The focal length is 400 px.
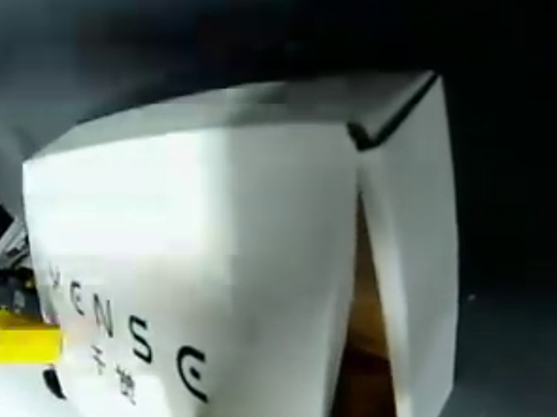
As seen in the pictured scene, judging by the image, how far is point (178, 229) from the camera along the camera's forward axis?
9.7 centimetres

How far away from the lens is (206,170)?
87 millimetres

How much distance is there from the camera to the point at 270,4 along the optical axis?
0.096 m

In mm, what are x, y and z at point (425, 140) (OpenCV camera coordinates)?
(30, -15, 78)

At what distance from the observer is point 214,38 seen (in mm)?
114

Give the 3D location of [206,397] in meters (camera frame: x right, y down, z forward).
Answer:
(-0.020, 0.053, 0.102)

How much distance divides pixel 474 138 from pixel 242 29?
0.225 feet

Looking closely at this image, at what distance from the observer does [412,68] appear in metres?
0.086

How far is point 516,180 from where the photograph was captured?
0.284 ft

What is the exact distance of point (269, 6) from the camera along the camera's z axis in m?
0.096

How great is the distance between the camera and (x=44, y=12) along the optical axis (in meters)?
0.147

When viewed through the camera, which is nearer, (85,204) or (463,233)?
(463,233)

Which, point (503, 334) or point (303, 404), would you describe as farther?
point (503, 334)

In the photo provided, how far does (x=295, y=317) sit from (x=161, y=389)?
0.069m

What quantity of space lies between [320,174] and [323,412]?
0.051 m

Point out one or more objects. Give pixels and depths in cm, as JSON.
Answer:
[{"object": "lid", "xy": [189, 274], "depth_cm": 9.7}]

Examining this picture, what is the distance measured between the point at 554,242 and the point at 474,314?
1.83 inches

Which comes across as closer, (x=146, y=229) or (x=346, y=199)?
(x=346, y=199)
